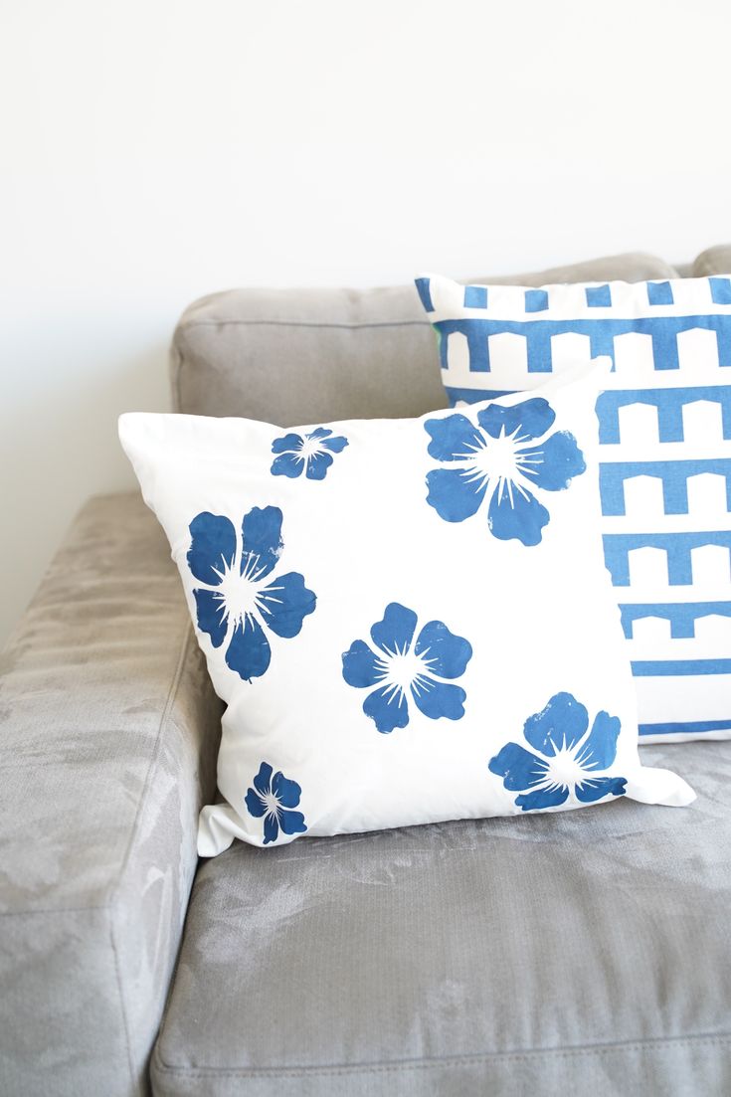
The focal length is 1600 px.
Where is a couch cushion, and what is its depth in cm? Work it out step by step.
Location: (332, 349)
Endpoints: (175, 380), (670, 274)
Span in pixels = √((670 − 175)² + (380 − 274)²) = 506 px
Real span ≈ 54.9 cm
Distance from the camera = focal length × real span ÷ span in pixels = 1600 × 54.9 ÷ 506 = 173.6 cm
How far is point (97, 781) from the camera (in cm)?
137.8
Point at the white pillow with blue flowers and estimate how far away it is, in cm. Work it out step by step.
Location: (401, 615)
Endpoints: (124, 448), (690, 790)
Span in pixels = √((690 − 124)² + (790 − 448)²) = 661 px
Real span ≈ 59.1 cm
Distance from the camera = focal length × real span ÷ span in pixels = 1600 × 59.1 ÷ 661 = 143.1 cm
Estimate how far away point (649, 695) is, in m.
1.533
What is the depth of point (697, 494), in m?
1.523
